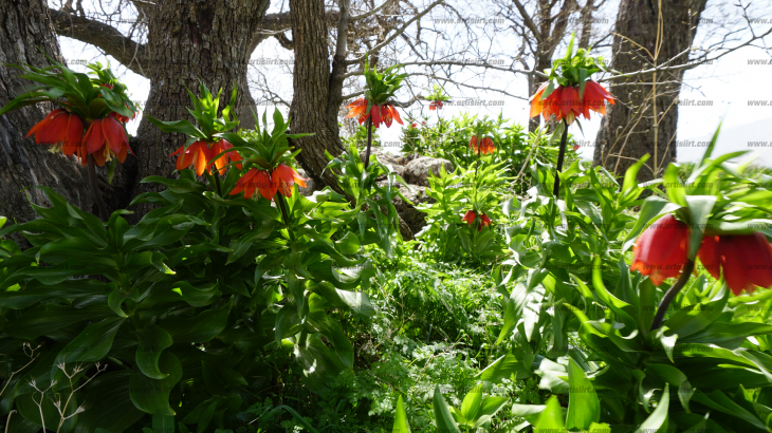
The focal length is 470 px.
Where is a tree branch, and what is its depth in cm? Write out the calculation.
Position in the image: (102, 39)
Edges: (49, 11), (147, 61)
Size in pixels = √((147 − 49)² + (61 − 11)²) = 110 px
True size ≈ 52.8 cm
Distance = focal length × true size ÷ size in pixels = 470 × 52.8 ÷ 110 = 225.6 cm
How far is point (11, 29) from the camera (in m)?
0.92
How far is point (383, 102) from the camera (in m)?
1.14
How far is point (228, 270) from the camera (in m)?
0.82
